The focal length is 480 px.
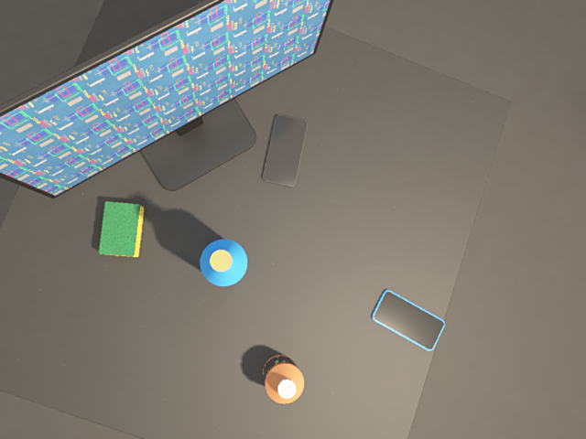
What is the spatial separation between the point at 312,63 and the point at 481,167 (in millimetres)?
430

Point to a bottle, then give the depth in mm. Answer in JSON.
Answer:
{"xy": [223, 262], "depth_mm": 663}

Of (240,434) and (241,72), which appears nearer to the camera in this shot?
(241,72)

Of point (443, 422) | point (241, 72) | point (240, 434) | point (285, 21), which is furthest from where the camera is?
point (443, 422)

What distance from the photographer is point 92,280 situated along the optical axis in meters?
0.929

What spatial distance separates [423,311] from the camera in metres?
0.985

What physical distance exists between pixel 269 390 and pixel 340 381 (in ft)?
0.593

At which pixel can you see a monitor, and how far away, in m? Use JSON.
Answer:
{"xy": [157, 96], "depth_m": 0.715}

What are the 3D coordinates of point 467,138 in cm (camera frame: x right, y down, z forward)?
(38.2, -17.7, 104.7)

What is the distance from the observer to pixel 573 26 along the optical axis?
1885 millimetres

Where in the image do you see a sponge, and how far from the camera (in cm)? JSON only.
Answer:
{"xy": [121, 229], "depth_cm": 90.6}

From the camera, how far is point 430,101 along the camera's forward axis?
1.047 meters

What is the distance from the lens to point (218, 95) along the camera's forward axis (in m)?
0.851

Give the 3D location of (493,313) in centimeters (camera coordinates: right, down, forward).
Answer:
(72.1, 33.7, 171.8)

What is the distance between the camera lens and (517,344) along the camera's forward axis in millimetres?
1714

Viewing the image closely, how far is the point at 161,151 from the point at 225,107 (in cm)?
15.9

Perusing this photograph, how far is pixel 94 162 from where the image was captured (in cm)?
81.0

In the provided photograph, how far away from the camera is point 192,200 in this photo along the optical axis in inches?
38.06

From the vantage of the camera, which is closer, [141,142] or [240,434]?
[141,142]

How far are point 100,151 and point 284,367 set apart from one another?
0.483 m
